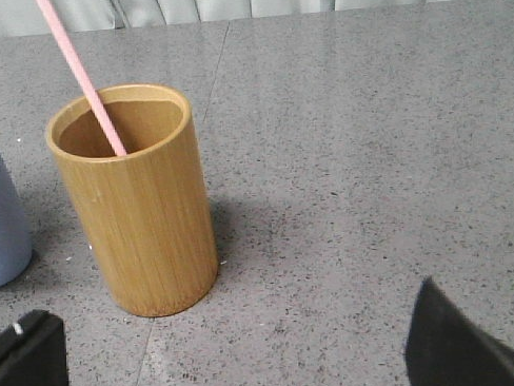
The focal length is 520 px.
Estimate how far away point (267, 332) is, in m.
0.326
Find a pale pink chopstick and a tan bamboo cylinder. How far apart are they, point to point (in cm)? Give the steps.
Pale pink chopstick: at (54, 23), depth ≈ 29.6 cm
Tan bamboo cylinder: at (140, 203), depth ≈ 28.1 cm
Difference across the image ≈ 11.4 cm
Depth difference = 29.6 - 28.1 = 1.5 cm
Total distance = sqrt(difference across the image^2 + depth difference^2) = sqrt(11.4^2 + 1.5^2) = 11.5 cm
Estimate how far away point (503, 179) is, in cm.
40.3
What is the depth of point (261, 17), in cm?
69.4
